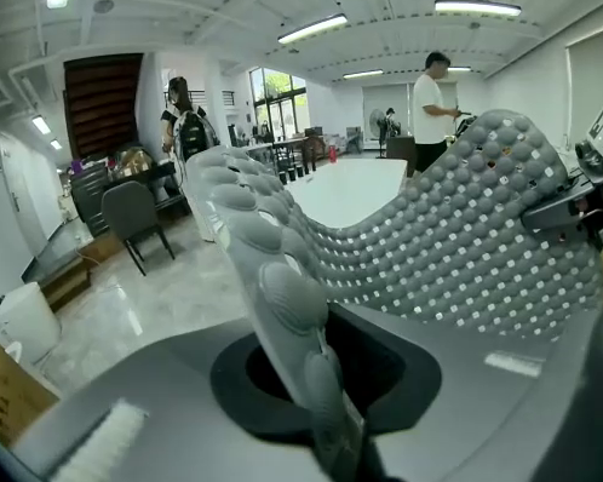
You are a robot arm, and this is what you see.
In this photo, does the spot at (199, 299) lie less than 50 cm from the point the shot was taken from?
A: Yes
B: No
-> B
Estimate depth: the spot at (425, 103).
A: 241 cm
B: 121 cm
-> B
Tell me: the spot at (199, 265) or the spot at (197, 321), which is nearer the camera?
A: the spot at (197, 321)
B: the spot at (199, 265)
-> A
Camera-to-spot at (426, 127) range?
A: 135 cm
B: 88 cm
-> A
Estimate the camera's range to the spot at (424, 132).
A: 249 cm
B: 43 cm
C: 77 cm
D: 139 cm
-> D
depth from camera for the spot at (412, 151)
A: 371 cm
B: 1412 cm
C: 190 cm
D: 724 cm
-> C
